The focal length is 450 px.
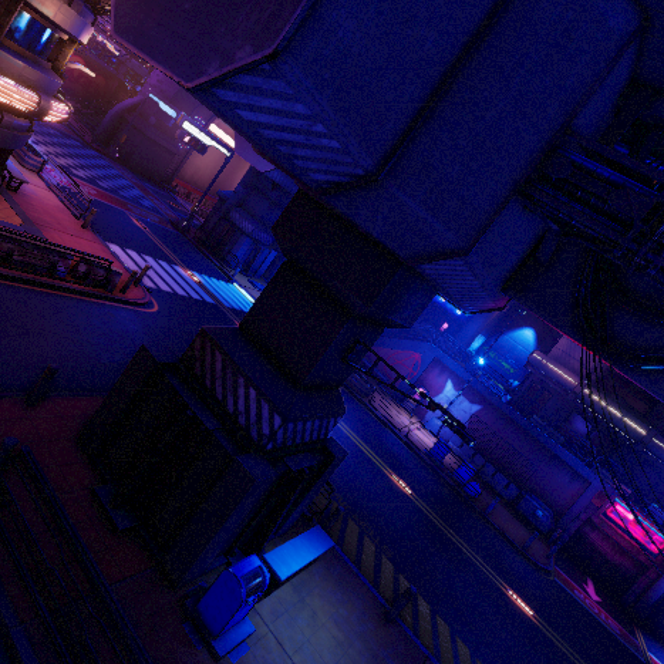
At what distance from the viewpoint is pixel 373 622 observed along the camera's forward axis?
1144 centimetres

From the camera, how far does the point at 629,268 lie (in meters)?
7.34

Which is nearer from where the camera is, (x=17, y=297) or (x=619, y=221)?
(x=619, y=221)

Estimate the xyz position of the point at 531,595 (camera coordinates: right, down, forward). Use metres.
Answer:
(8.35, 10.89, 19.03)

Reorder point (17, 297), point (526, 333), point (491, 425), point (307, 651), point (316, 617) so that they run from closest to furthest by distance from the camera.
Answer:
point (307, 651) → point (316, 617) → point (17, 297) → point (491, 425) → point (526, 333)

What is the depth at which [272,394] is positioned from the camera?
9.25m

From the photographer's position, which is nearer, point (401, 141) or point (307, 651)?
point (401, 141)

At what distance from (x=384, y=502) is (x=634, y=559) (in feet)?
61.0

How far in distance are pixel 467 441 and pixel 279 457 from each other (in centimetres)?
383

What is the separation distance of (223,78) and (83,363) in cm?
1113

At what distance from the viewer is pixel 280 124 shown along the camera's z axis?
5.54 meters

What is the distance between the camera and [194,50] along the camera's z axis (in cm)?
480

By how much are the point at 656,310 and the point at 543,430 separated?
21.1m

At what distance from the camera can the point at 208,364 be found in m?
9.97

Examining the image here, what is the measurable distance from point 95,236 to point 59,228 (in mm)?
2067

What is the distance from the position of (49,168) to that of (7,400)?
75.7ft

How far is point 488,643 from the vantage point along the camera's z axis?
14.1 metres

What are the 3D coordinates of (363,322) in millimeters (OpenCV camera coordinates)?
(701, -235, 9702)

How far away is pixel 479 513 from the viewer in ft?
76.6

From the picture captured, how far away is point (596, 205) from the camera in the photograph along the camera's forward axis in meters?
7.23

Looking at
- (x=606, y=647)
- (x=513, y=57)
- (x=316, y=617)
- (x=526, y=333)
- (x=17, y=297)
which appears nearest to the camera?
(x=513, y=57)

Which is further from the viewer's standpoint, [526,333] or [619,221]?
[526,333]

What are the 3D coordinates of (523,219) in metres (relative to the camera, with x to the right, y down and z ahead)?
(3.85, -2.25, 8.77)
